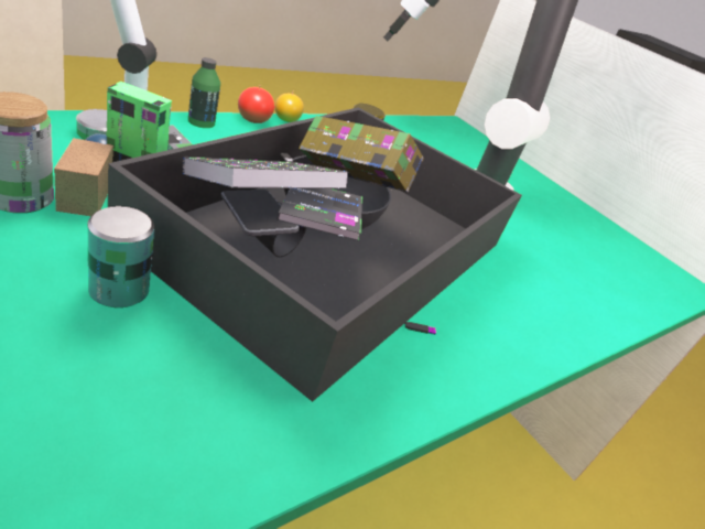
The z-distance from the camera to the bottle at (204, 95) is 1128 mm.
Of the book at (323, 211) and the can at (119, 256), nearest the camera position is the can.
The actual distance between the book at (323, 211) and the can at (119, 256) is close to 290 mm.
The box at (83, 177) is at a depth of 788 mm.
